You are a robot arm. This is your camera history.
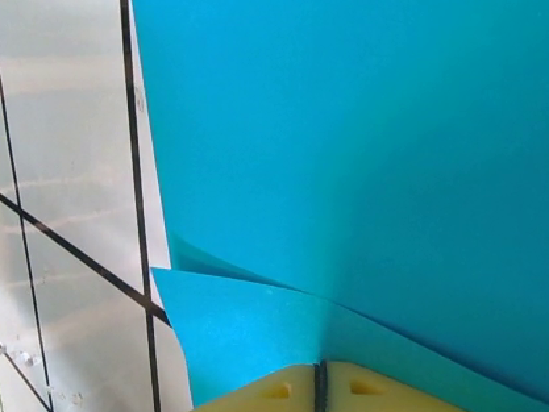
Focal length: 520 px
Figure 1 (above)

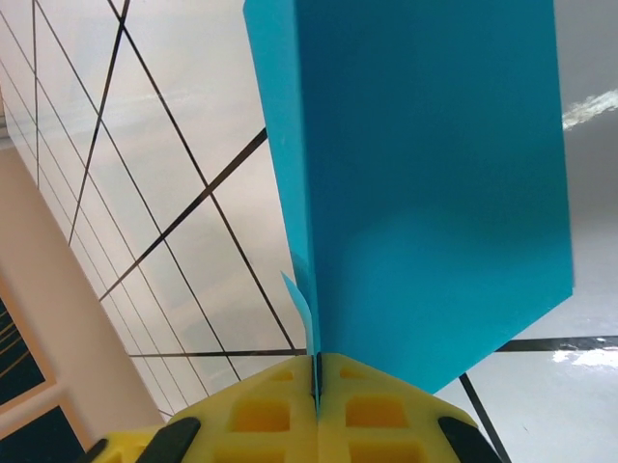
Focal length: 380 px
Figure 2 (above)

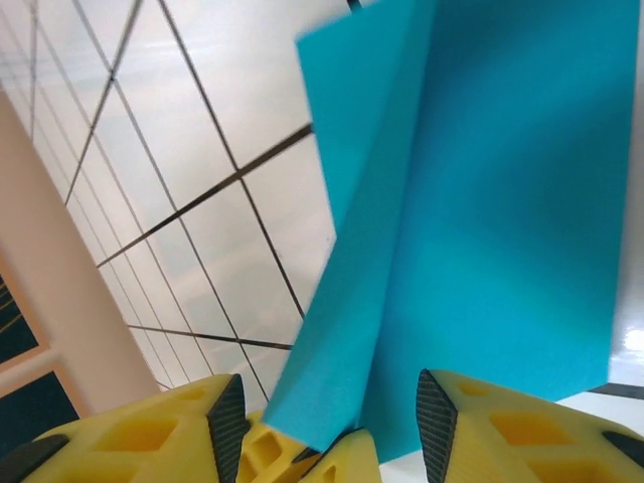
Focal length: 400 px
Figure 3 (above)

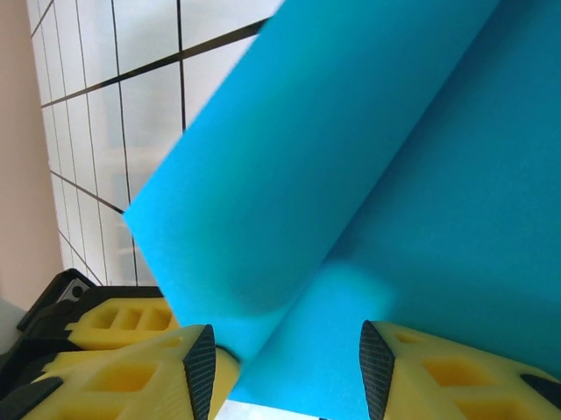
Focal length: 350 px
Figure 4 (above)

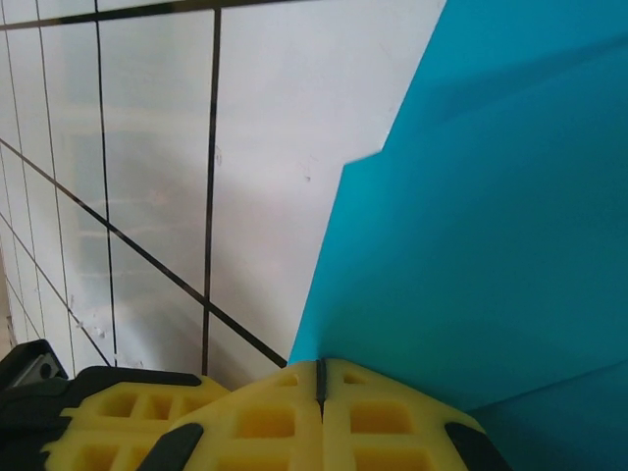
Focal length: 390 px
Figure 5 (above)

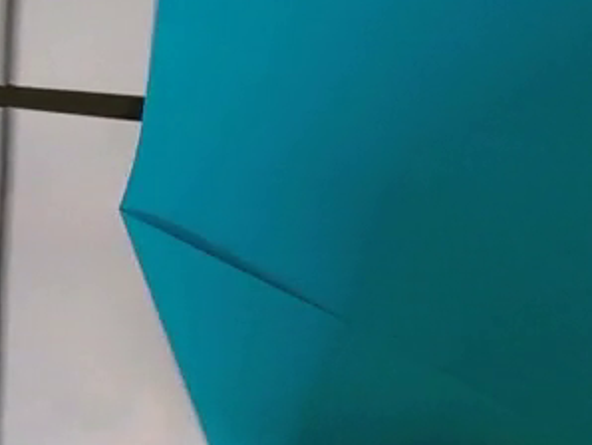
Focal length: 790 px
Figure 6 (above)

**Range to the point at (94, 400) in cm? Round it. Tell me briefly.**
About 13 cm from the camera.

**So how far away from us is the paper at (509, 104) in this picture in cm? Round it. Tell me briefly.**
That's 9 cm.

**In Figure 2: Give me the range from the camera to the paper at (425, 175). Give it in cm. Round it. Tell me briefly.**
Maybe 10 cm.

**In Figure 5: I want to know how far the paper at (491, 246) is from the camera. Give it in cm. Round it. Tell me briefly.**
Somewhere near 7 cm.

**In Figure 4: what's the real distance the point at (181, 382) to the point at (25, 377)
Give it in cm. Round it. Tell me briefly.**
Estimated: 9 cm.

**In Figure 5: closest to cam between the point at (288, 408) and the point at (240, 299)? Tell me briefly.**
The point at (288, 408) is in front.

